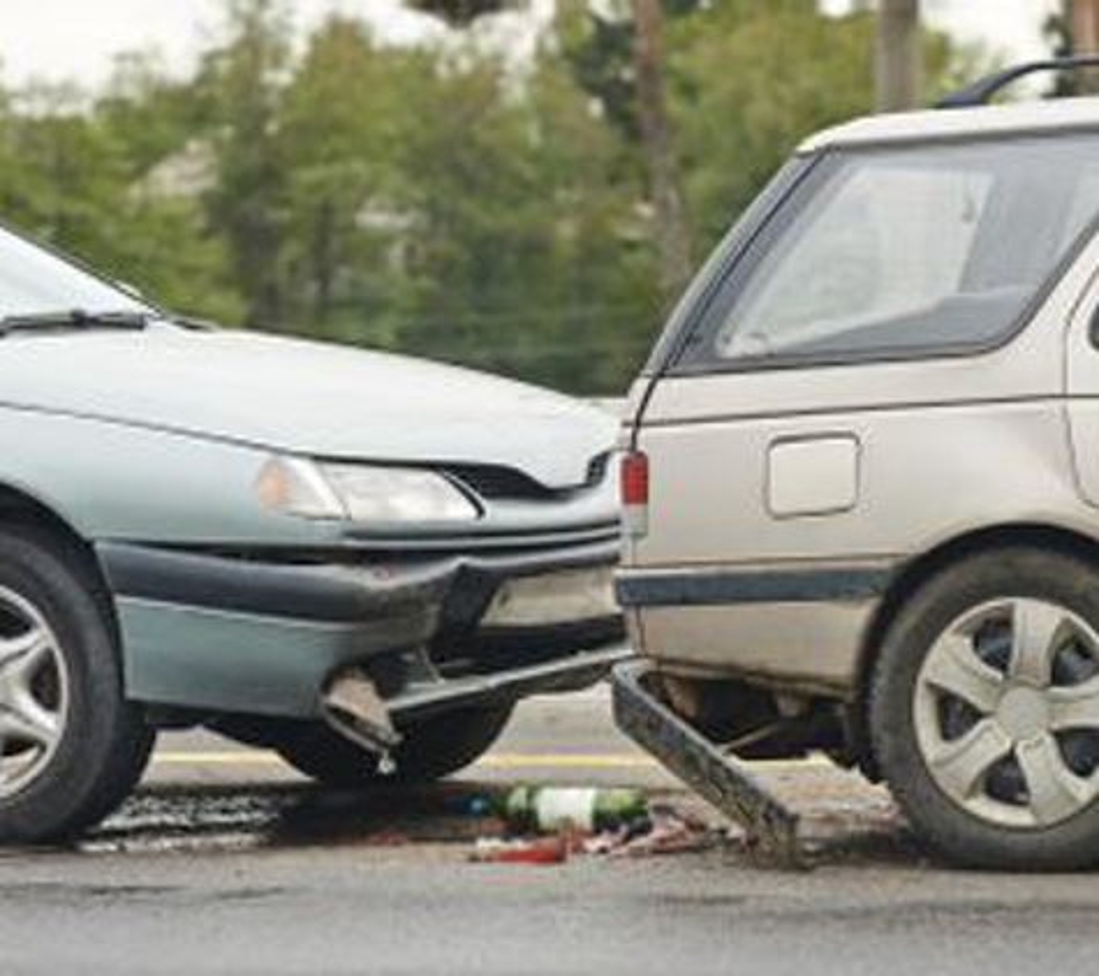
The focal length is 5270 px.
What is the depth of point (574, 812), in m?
12.480
